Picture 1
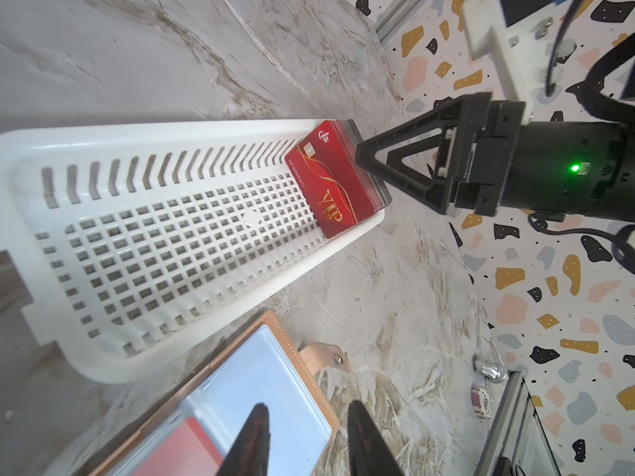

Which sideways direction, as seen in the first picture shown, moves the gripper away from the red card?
right
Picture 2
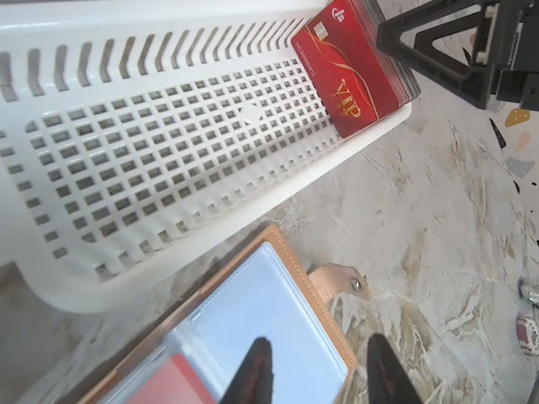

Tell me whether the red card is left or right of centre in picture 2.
left
